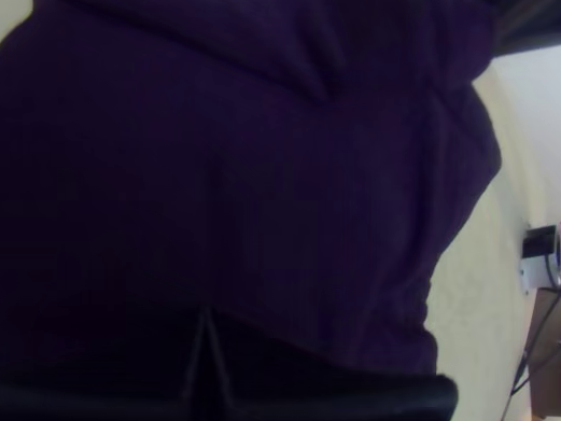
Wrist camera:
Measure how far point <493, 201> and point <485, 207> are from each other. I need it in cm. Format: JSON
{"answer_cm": 3.6}

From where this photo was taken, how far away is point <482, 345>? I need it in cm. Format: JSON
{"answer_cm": 33.2}

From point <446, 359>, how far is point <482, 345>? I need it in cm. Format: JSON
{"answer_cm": 8.9}

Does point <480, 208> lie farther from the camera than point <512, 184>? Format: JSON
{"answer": false}

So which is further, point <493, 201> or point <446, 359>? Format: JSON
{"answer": "point <493, 201>"}

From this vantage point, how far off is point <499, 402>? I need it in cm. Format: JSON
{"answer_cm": 36.2}

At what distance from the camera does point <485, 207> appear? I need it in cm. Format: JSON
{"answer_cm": 37.6}

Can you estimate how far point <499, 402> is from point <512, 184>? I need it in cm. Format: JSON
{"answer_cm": 29.1}

